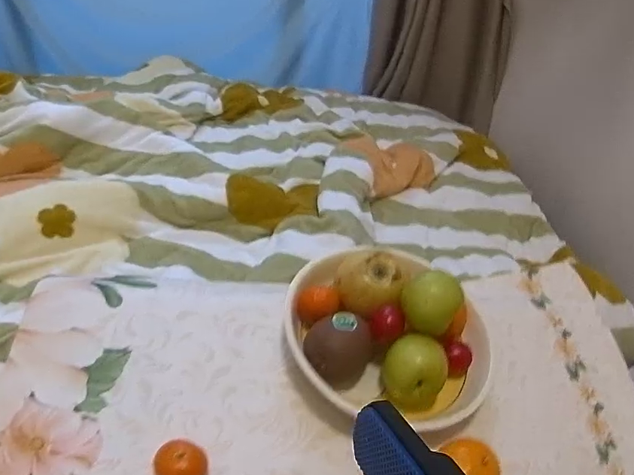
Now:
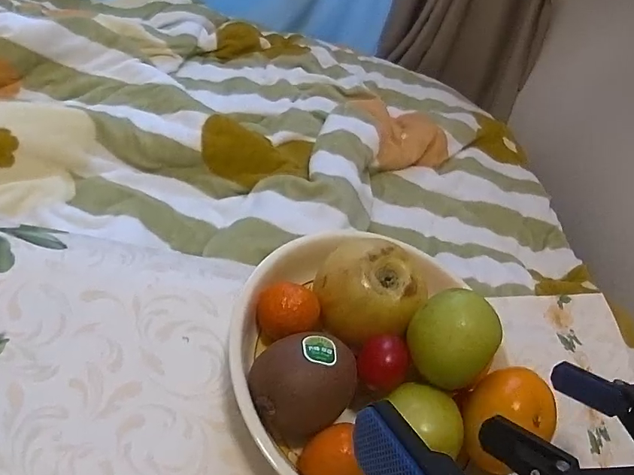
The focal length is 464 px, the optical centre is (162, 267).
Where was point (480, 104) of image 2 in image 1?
[461, 119]
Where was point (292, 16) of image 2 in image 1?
[281, 69]
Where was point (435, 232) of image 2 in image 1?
[431, 242]
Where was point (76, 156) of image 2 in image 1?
[125, 222]
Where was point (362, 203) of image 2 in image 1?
[365, 228]
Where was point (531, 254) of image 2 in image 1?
[518, 245]
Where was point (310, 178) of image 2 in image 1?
[319, 215]
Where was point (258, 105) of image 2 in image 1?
[267, 159]
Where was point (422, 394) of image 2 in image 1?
[415, 340]
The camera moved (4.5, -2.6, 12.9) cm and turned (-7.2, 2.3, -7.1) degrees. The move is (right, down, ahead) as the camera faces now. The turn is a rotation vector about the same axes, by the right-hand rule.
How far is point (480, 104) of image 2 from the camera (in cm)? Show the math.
In image 1: (461, 119)
Lens distortion: too large to triangulate
Depth ~ 115.2 cm
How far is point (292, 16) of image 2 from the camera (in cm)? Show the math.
In image 1: (281, 69)
Lens distortion: too large to triangulate
Depth ~ 125.1 cm
